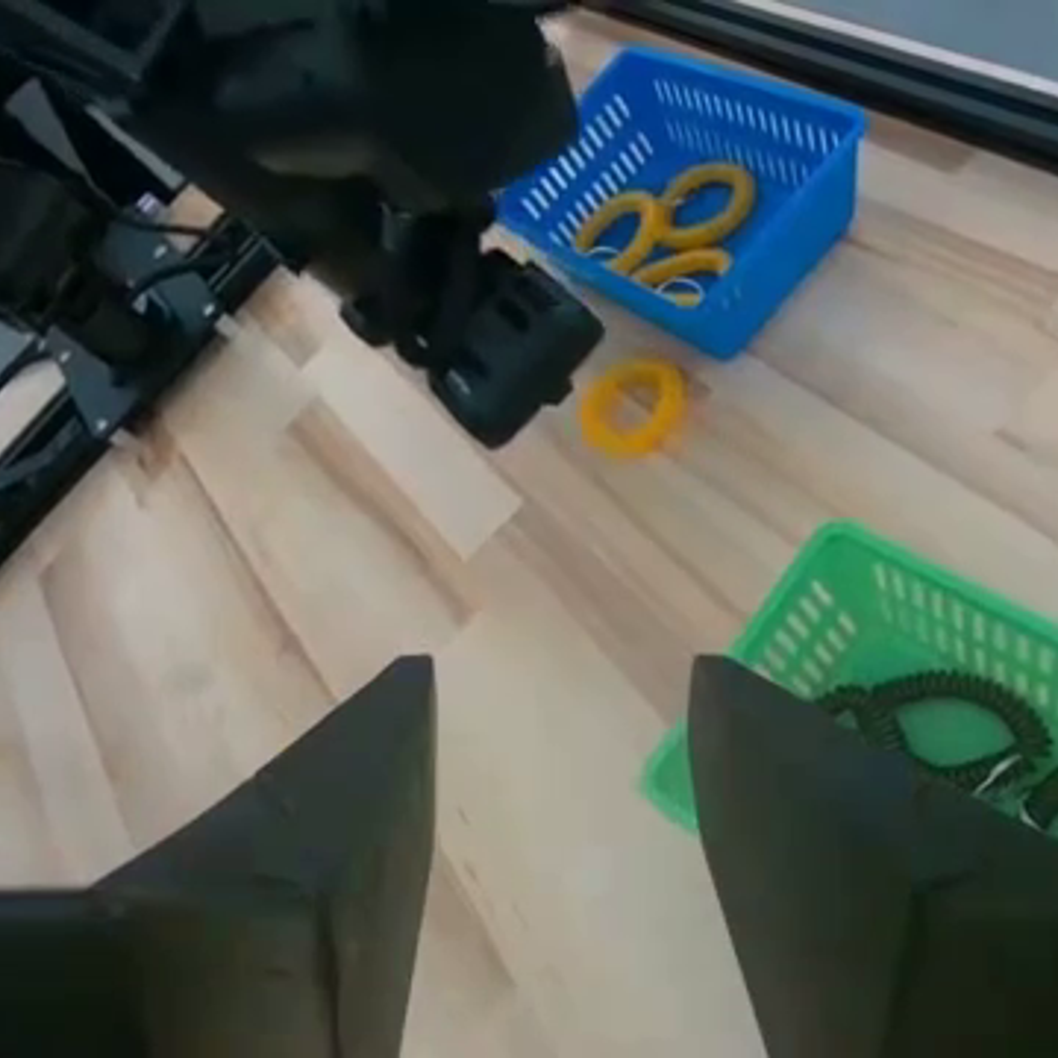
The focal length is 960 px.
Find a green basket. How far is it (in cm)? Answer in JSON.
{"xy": [871, 618], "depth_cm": 34.3}
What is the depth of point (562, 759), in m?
0.40
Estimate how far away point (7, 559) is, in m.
0.68
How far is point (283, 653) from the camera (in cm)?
50.1
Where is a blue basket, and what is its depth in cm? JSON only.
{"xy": [674, 113], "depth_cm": 48.8}
